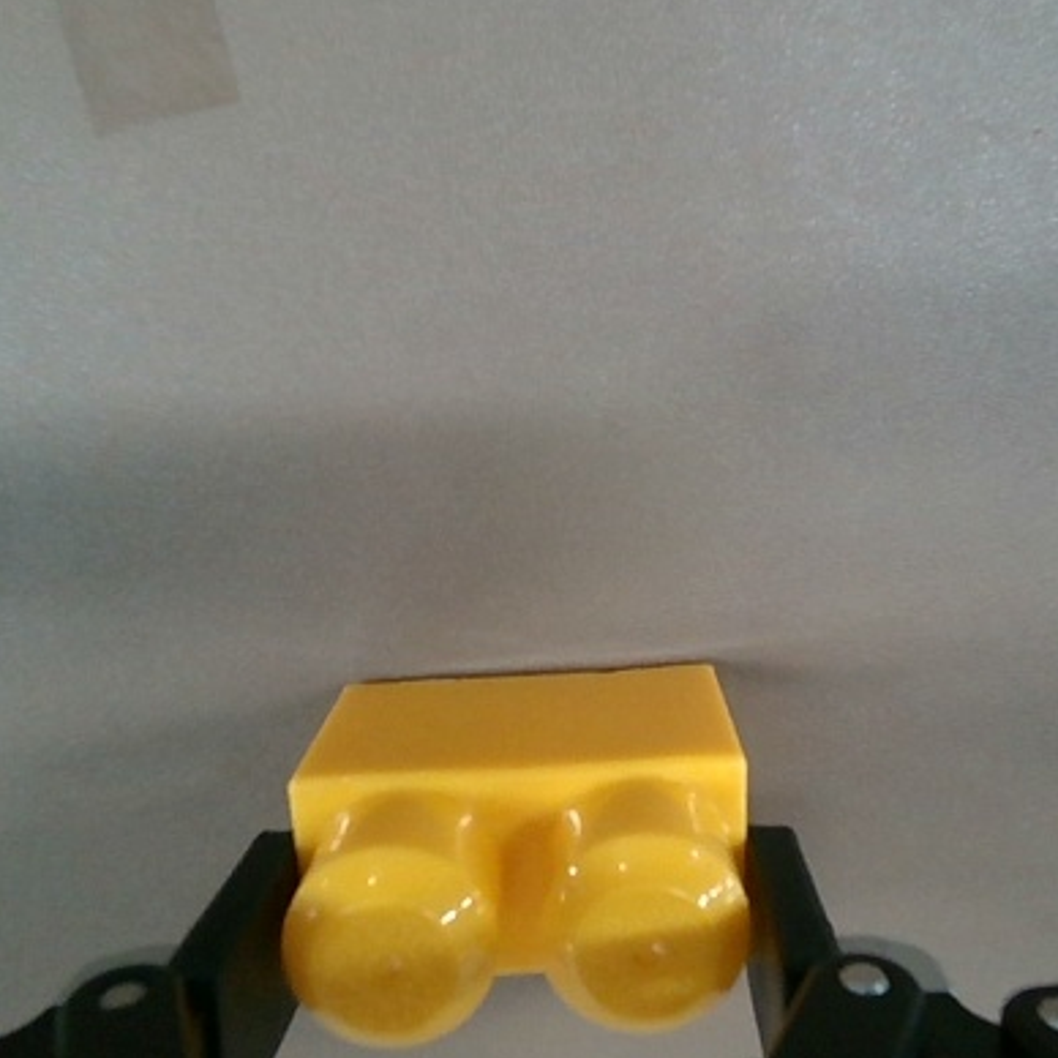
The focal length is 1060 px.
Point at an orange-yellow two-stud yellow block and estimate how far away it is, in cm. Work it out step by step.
Position in the image: (546, 824)
Edges: (504, 678), (521, 972)
Span in pixels = sqrt((521 - 504)**2 + (972 - 678)**2) = 294 px
True span ~ 4.4 cm
Depth = focal length * true span / span in pixels = 1060 * 4.4 / 294 = 15.9 cm
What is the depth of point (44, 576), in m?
0.17
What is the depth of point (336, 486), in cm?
17.3
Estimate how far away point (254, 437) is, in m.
0.17
